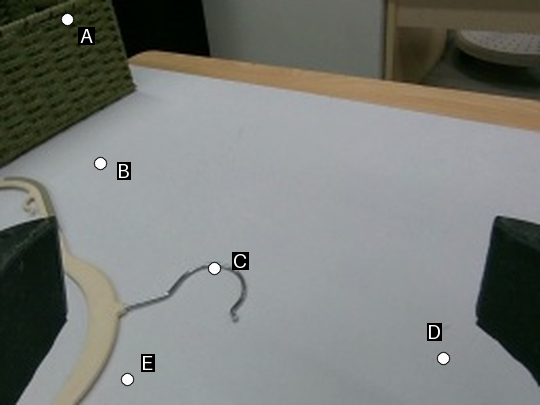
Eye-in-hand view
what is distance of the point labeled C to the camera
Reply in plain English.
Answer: Around 0.297m.
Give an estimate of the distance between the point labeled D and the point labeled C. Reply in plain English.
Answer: Approximately 0.143m.
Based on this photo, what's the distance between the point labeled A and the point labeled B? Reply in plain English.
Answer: It comes to 0.166m.
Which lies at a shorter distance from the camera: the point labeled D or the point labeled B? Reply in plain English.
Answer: The point labeled D is closest.
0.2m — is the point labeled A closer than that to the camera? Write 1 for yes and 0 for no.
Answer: 0
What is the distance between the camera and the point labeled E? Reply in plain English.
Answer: 0.238m from the camera.
